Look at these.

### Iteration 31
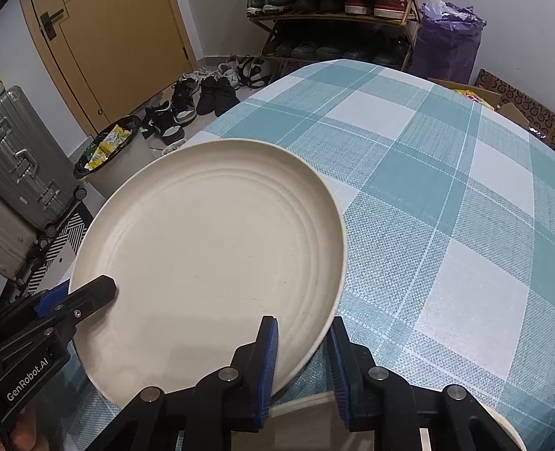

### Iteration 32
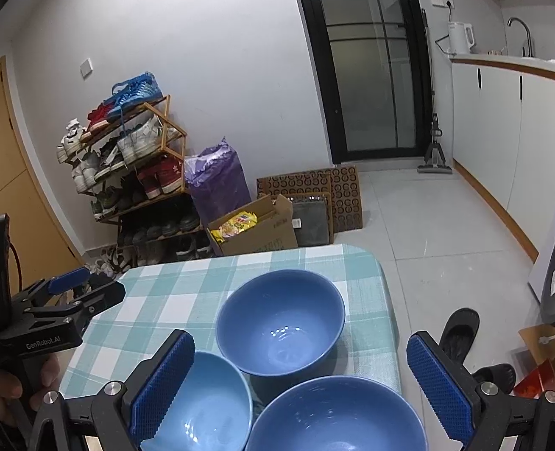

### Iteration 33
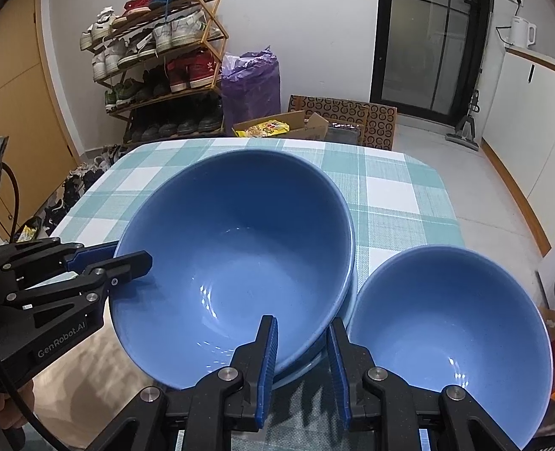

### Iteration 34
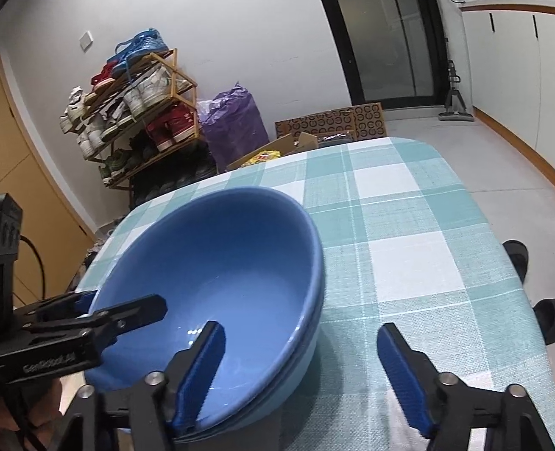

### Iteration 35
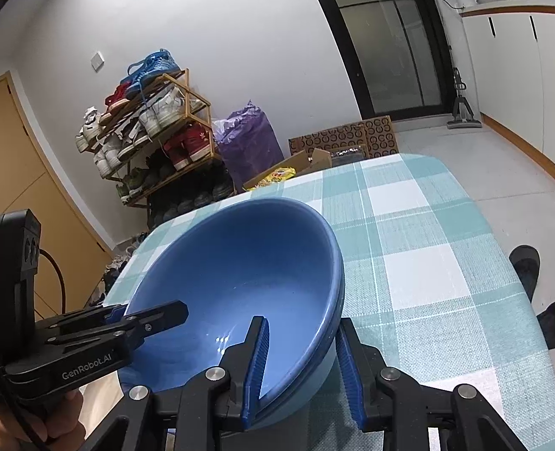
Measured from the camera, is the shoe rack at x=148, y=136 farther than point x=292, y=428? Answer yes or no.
yes
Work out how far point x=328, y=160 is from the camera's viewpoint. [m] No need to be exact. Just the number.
0.93
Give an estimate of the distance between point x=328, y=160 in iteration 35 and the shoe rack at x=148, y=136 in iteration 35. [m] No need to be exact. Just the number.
0.77
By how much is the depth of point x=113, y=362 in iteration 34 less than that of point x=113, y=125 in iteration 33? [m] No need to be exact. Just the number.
1.33
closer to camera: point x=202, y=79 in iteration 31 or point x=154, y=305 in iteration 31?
point x=154, y=305 in iteration 31
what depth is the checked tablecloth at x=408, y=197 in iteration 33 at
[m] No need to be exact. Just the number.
0.35
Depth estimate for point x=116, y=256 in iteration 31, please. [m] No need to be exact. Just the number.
0.17
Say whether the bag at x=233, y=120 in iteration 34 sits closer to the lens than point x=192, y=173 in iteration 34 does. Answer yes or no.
yes
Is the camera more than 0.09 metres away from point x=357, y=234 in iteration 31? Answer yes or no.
yes
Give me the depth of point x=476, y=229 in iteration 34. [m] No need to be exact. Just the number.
0.20
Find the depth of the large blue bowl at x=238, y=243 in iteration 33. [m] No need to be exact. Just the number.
0.23
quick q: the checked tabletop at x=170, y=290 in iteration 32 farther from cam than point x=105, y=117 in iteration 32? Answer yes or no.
no
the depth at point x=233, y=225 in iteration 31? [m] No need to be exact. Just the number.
0.17
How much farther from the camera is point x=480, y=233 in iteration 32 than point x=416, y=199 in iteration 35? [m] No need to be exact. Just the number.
0.71
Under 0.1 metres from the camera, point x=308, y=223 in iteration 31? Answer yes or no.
no
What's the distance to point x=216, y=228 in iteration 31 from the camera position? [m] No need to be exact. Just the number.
0.17
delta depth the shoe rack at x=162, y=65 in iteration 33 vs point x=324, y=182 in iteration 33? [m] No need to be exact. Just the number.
0.81
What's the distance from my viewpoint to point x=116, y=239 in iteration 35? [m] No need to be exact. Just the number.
1.94
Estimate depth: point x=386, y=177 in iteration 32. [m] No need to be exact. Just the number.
1.70
